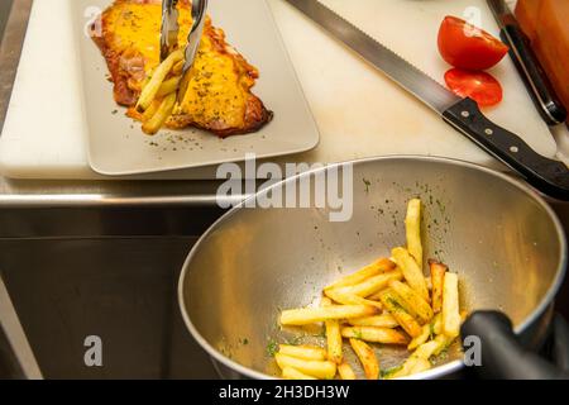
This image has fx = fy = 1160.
the second knife handle at (534, 75) width, estimated	21 millimeters.
the french fry at (325, 314) width (real)	9 millimeters.
the french fry at (325, 314) camera depth	848 millimeters.
length (the halved tomato at (469, 46))	63 millimeters.
nearer item, the halved tomato at (469, 46) vs the pile of french fries at (379, 315)	The pile of french fries.
